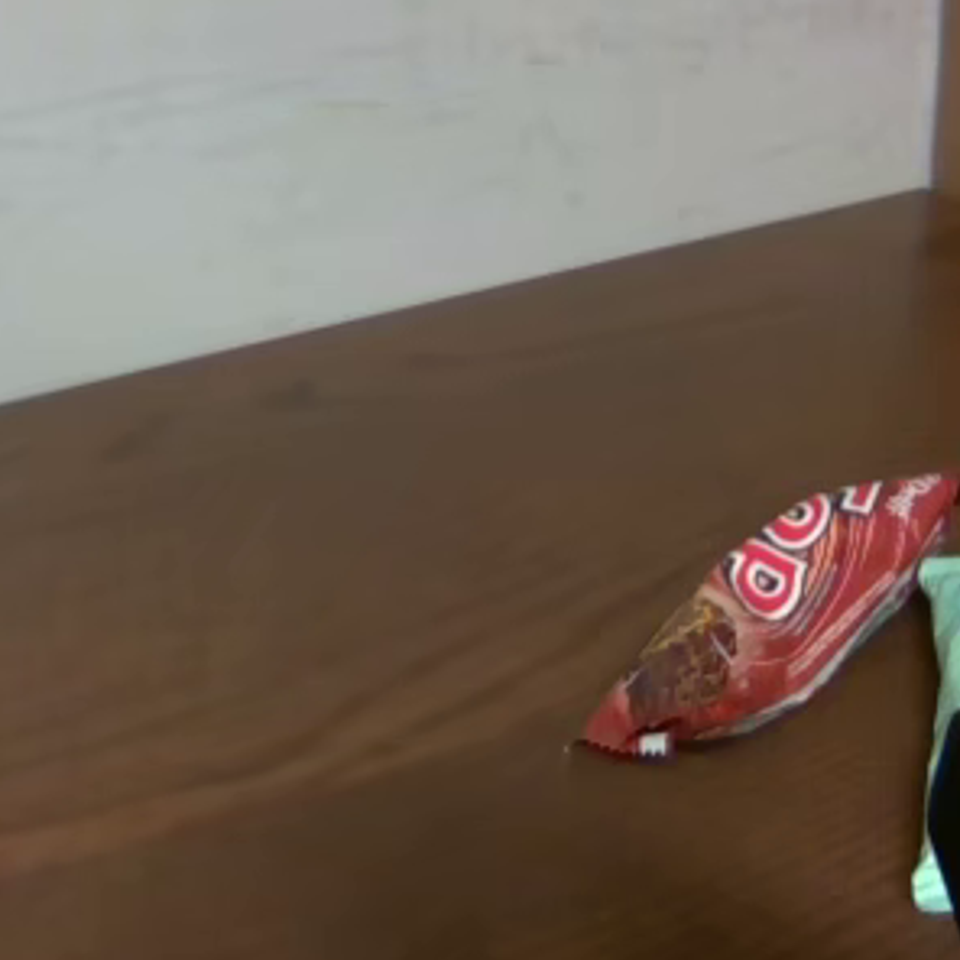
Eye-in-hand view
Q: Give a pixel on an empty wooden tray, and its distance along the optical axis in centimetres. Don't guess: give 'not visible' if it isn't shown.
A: not visible
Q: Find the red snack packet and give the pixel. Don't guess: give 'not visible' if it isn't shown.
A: (776, 611)
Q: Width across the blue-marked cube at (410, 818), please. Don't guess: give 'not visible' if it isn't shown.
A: not visible
